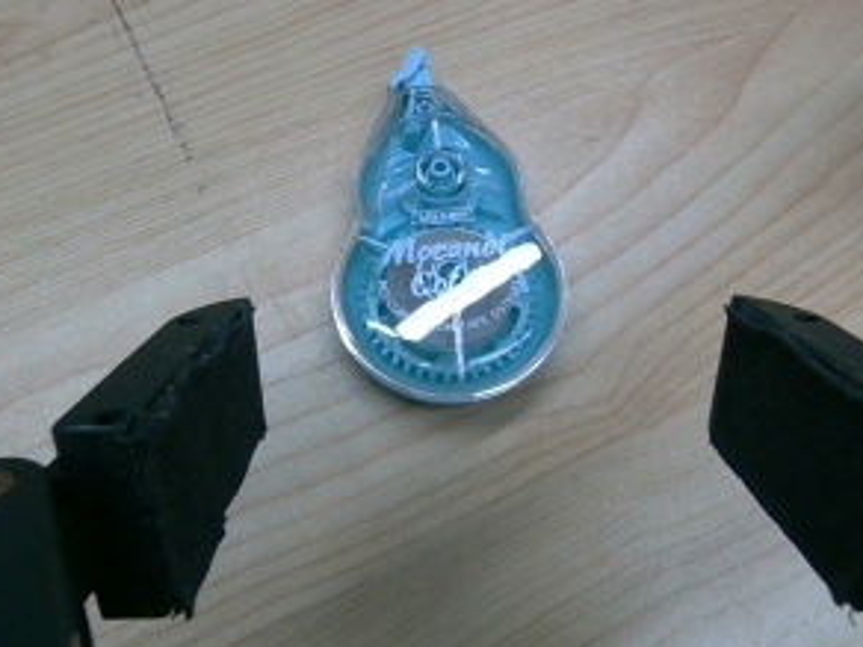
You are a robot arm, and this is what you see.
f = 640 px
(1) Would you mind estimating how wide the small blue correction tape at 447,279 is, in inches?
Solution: 1.8
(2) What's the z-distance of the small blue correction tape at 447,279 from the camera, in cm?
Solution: 13.7
